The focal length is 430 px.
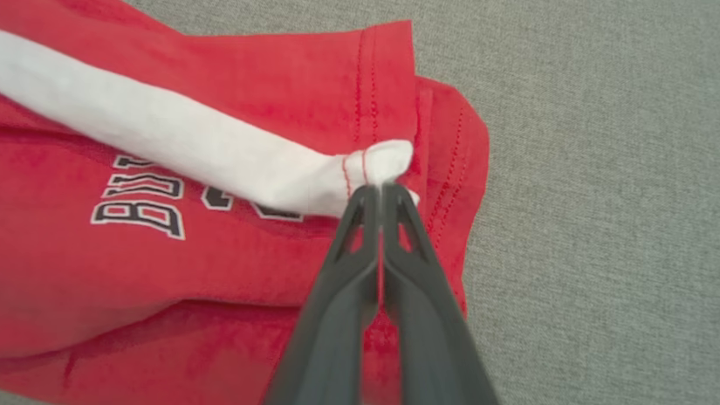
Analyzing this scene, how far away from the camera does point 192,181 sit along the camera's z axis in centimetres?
13.2

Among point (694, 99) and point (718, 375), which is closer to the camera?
point (718, 375)

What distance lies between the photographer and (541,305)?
6.77 inches

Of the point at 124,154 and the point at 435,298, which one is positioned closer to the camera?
the point at 435,298

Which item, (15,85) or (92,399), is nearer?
(15,85)

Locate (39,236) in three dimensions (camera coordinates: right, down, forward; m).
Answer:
(-0.088, 0.009, 0.119)

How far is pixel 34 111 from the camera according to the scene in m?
0.127

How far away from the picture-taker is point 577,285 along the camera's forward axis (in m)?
0.175

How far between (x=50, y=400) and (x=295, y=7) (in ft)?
0.600

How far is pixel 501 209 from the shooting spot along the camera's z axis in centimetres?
18.1

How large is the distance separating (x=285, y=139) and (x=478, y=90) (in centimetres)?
11.3

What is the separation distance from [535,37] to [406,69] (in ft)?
0.379

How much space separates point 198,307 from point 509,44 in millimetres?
182

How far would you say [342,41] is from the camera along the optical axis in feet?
0.472

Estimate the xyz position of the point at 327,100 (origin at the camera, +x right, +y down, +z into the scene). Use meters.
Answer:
(-0.010, -0.031, 0.129)

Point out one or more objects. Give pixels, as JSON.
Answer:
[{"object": "leg hem", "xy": [376, 165]}]

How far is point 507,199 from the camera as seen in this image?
18.2 cm

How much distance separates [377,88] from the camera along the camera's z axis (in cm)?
13.1
